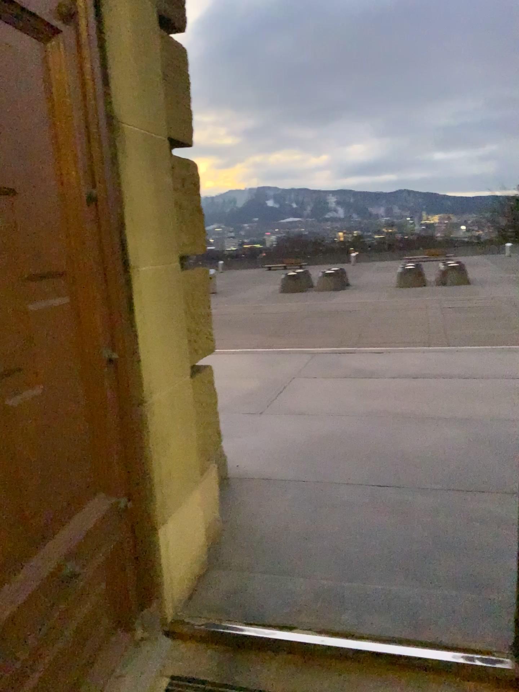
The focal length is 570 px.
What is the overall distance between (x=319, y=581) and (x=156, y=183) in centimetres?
185

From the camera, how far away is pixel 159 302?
231 centimetres

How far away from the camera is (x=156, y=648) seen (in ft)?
6.97

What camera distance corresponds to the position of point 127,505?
2.00m

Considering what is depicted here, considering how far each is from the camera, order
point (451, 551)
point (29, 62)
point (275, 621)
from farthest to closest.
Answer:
point (451, 551) → point (275, 621) → point (29, 62)

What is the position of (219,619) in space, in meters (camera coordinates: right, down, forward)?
(-0.16, 1.14, 2.33)

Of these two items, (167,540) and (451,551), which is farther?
(451,551)

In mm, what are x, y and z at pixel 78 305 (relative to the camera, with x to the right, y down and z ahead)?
(-543, -99, 1730)

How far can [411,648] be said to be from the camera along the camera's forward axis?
212cm

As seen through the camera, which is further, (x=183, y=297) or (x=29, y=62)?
(x=183, y=297)

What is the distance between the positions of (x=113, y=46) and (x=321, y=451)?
297 centimetres

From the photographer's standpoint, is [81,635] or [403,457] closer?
[81,635]

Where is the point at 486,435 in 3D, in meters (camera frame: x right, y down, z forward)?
(1.68, 0.71, 4.23)

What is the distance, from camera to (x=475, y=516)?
10.0ft

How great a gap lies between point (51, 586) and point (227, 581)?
4.20 ft

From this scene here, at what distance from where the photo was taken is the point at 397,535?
2.92 m

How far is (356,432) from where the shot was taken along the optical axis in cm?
445

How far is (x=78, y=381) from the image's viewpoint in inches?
67.5

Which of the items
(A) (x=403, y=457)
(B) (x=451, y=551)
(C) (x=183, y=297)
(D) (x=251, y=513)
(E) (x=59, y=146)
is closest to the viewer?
(E) (x=59, y=146)

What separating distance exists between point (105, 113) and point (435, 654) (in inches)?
87.8

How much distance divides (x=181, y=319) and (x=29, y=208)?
109 cm

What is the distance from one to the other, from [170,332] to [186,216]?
1.85 ft

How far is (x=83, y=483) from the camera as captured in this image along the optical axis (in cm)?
172
